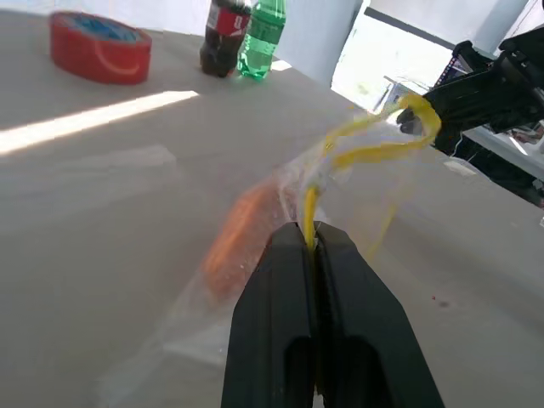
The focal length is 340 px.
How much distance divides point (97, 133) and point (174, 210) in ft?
0.404

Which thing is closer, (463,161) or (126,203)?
(126,203)

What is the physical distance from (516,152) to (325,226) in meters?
1.275

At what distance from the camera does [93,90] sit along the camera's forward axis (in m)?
0.372

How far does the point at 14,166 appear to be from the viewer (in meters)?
0.236

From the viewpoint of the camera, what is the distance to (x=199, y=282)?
0.205m

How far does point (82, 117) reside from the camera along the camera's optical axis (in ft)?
1.042

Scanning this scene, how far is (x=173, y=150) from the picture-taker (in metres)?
0.324

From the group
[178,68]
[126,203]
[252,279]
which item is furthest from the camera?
[178,68]

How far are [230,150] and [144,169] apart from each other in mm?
105

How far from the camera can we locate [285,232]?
0.086m

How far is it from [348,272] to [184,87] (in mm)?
454

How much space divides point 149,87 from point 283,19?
0.264 m

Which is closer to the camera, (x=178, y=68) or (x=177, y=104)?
(x=177, y=104)

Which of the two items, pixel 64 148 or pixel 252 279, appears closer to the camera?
pixel 252 279

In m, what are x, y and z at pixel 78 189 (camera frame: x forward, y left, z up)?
(0.239, 0.139, 0.013)

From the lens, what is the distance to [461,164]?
619mm

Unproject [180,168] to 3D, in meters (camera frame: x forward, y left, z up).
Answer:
(0.302, 0.082, 0.034)

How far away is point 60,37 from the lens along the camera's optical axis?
376mm

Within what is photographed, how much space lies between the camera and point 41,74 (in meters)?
0.360

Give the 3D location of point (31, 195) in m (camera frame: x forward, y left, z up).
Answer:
(0.219, 0.159, 0.007)

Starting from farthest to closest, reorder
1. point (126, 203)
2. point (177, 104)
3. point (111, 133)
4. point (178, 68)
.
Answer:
point (178, 68) > point (177, 104) > point (111, 133) > point (126, 203)

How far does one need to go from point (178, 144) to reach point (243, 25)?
27.2 centimetres
